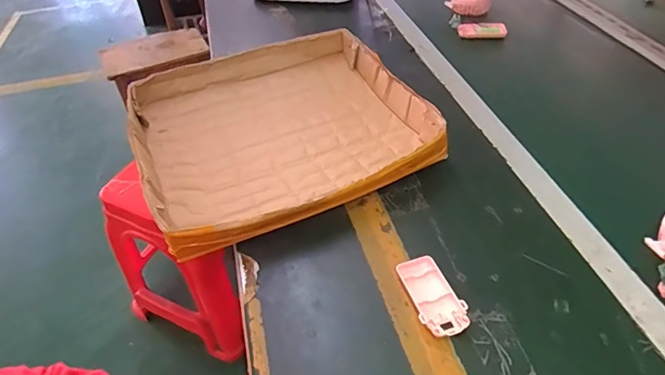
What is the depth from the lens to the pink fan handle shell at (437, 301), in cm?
48.9
